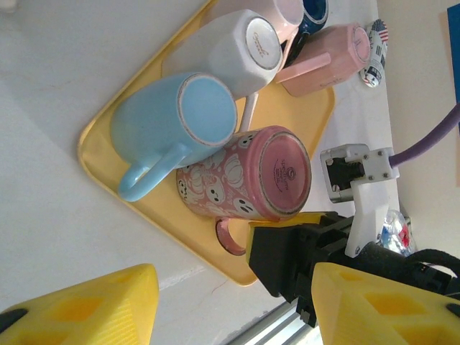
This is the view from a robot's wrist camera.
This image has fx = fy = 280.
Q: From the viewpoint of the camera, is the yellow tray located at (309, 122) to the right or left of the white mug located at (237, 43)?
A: right
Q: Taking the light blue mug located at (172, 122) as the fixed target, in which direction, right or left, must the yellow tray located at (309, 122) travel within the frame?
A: left
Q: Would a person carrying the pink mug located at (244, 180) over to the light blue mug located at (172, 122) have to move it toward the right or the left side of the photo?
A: left
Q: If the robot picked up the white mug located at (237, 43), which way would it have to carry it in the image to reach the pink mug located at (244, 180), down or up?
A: down
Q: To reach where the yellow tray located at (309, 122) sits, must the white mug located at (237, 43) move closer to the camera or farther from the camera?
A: farther
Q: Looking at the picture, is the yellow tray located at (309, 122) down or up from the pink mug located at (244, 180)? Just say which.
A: up
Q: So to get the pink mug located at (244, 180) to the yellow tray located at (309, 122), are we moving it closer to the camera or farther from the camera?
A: farther
